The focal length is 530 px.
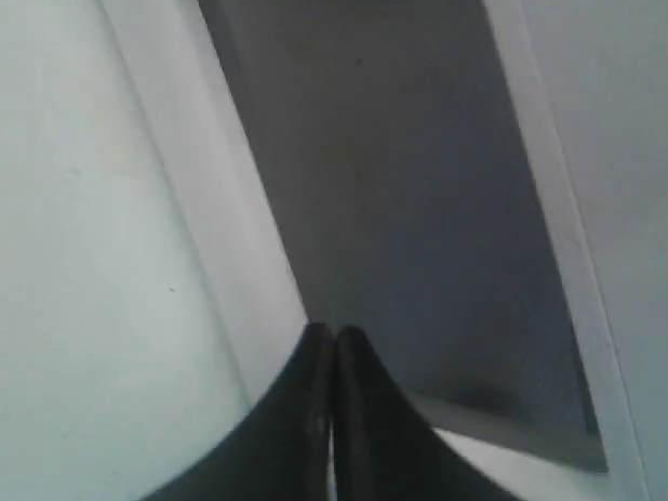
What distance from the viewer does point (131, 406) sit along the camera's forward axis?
0.253 metres

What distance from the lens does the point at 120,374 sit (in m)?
0.250

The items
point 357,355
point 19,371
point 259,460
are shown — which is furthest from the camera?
point 19,371

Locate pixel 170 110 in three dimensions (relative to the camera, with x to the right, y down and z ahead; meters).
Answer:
(-0.081, -0.069, 0.262)

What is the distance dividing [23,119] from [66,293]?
0.078m

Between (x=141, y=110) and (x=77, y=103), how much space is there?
30 mm

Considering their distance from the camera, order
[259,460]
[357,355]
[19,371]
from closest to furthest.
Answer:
[259,460] → [357,355] → [19,371]

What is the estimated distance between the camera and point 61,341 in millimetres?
235

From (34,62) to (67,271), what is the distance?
94 mm

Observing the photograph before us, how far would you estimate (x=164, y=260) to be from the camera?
0.883 feet

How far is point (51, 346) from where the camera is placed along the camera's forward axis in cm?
23.2

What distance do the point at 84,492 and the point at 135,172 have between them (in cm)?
14.5

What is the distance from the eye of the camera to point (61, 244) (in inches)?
9.38

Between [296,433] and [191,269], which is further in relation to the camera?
[191,269]

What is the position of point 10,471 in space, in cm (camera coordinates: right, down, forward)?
(-12.9, 8.8, 21.9)

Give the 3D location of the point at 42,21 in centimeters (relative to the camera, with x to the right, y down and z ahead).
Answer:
(-13.3, -10.4, 24.1)

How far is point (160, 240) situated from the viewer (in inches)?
10.57

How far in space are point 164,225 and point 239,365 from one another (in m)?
0.085

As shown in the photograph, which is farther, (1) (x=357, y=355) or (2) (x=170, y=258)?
(2) (x=170, y=258)

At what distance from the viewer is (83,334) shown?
24.2 centimetres

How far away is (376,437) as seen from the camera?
0.250 ft

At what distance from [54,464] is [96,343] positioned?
0.051 m

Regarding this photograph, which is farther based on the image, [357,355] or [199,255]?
[199,255]
